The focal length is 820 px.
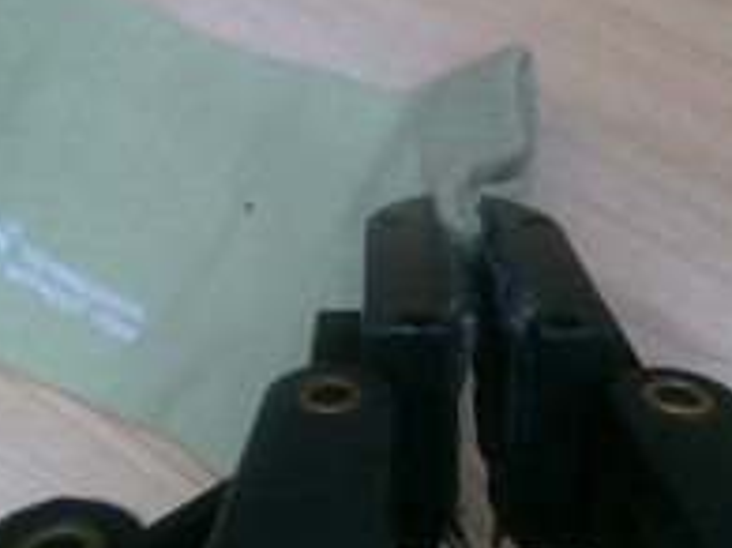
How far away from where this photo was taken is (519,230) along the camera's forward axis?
102 mm

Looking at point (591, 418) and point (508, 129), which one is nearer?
point (591, 418)

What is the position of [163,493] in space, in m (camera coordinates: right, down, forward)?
(-0.036, 0.039, 0.146)

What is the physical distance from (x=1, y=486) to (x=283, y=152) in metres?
0.081

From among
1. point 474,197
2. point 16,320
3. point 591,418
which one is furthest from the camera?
point 16,320

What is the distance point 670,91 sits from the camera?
16.8cm

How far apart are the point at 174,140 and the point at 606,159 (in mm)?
88

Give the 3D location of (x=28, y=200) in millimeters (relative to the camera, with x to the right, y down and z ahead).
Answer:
(-68, -15, 163)

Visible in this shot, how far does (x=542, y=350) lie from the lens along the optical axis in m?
0.078

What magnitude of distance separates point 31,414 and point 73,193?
44 mm

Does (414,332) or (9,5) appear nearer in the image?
(414,332)

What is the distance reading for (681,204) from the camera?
0.528ft

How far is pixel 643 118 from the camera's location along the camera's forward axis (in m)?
0.167

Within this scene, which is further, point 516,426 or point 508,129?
point 508,129

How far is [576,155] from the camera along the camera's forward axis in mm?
164

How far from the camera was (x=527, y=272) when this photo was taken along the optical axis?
0.292 ft

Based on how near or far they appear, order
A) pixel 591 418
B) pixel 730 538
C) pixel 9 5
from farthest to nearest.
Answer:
pixel 9 5
pixel 591 418
pixel 730 538

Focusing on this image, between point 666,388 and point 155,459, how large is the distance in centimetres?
10.0

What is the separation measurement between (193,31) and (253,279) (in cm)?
5.8

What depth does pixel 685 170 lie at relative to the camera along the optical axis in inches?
6.42

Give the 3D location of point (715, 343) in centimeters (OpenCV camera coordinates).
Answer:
(6.5, 1.3, 15.2)

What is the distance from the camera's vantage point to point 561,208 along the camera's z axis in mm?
161

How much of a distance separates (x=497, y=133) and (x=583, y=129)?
0.084 feet
